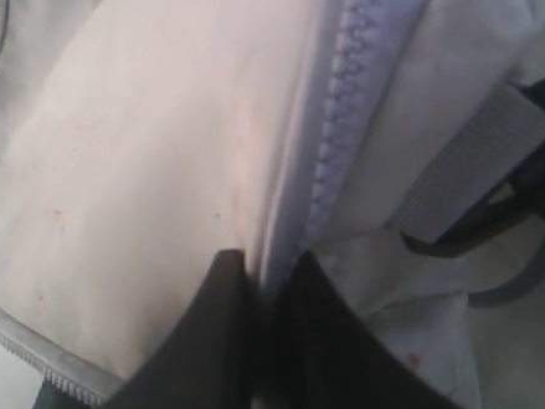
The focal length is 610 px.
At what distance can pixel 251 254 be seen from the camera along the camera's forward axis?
107 mm

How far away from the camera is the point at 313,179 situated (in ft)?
0.333

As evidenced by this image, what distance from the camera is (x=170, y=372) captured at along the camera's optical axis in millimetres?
79

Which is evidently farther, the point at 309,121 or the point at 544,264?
the point at 544,264

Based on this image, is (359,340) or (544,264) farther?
(544,264)

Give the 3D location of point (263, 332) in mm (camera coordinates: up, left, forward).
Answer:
(-21, 1, 103)

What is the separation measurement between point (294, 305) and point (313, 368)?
1.7 centimetres

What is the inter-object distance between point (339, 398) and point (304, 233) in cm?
3.5

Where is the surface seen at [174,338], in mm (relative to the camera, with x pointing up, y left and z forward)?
(-19, 14, 89)

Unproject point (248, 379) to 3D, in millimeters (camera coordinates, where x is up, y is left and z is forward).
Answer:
(-21, 3, 77)

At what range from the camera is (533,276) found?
0.277 metres

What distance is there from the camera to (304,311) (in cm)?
9.3

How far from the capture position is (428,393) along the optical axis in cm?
7.5

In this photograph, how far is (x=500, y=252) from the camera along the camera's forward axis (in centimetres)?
28.1

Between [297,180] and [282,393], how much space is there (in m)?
0.032

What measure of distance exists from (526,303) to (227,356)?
0.754 ft

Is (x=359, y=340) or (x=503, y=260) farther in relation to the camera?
(x=503, y=260)

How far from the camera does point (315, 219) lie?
4.05 inches

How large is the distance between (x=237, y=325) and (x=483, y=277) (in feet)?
0.724

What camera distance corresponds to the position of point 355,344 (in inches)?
3.36
